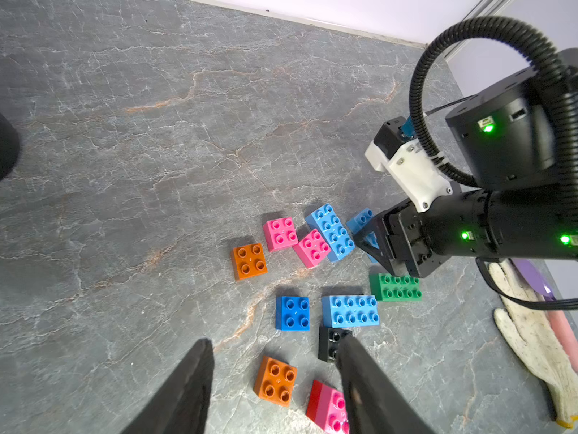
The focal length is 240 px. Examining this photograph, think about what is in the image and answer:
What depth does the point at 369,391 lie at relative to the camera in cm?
6.9

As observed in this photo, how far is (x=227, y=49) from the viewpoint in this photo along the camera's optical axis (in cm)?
36.1

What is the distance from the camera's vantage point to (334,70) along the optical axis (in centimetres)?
44.7

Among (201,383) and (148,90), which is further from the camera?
(148,90)

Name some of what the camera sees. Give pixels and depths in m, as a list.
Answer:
- orange brick (275, 381): 0.233 m

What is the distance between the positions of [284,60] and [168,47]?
0.587 feet

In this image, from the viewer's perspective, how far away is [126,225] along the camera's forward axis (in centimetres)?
23.7

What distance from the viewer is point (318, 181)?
353 mm

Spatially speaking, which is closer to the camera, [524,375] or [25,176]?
[25,176]

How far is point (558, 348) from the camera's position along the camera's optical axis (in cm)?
42.1

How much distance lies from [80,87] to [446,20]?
762 mm

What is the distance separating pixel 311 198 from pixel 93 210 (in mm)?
251

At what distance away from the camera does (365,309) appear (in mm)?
295

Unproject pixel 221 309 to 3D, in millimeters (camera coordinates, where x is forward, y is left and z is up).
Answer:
(250, 71, -90)

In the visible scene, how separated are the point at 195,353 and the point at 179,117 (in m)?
0.288

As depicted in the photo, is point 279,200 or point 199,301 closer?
point 199,301

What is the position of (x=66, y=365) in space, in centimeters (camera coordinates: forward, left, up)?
(18.9, 18.4, -11.5)

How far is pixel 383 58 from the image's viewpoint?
0.523m
